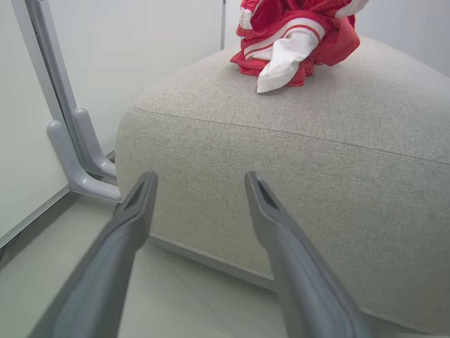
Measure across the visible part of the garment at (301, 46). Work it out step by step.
Physical size ≈ 15.2 cm
Edge pixels: (241, 46), (357, 46)
Apparent size = 357 - 241 = 116 px
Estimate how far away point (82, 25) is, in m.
0.520
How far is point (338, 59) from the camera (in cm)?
30.4
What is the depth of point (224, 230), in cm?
31.6
